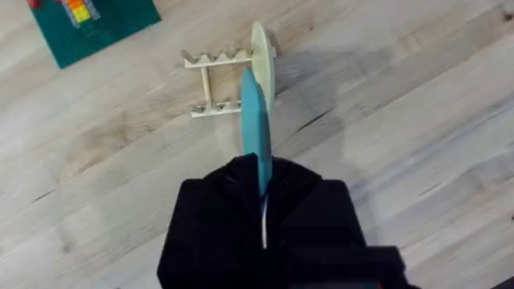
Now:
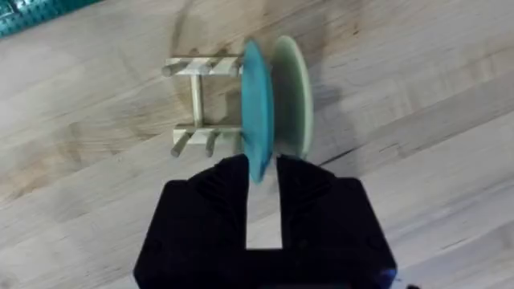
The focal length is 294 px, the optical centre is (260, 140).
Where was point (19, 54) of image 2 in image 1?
[91, 68]
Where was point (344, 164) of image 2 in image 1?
[320, 126]
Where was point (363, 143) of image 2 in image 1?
[332, 107]
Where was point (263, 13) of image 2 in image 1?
[246, 23]
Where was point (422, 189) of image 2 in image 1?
[388, 141]
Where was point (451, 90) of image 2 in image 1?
[391, 60]
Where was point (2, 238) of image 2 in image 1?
[68, 206]
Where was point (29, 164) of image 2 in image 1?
[91, 144]
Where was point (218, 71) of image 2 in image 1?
[219, 61]
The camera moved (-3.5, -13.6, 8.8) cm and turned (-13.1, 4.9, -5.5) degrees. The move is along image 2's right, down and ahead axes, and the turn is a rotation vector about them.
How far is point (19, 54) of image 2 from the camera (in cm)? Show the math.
Match in image 1: (91, 68)
Lens distortion: small
With the camera's turn undone = (91, 68) rotated by (13.1, -4.9, 5.5) degrees = (49, -36)
Parallax in y = -36 − 54 = -90 px
Pixels from centre = -36 − 140 = -176 px
Depth = (focal length × move down − pixels from centre × move ahead) ÷ parallax = (294 × (-13.6) − (-176) × 8.8) ÷ (-90) = (-3998.4 − (-1548.8)) ÷ (-90) = -2449.6 ÷ (-90) = 27.2 cm
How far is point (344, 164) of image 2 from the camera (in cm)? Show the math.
Match in image 1: (320, 126)
Lens distortion: small
With the camera's turn undone = (320, 126) rotated by (13.1, -4.9, 5.5) degrees = (300, 62)
Parallax in y = 62 − 164 = -102 px
Pixels from centre = 62 − 140 = -78 px
Depth = (focal length × move down − pixels from centre × move ahead) ÷ parallax = (294 × (-13.6) − (-78) × 8.8) ÷ (-102) = (-3998.4 − (-686.4)) ÷ (-102) = -3312 ÷ (-102) = 32.5 cm
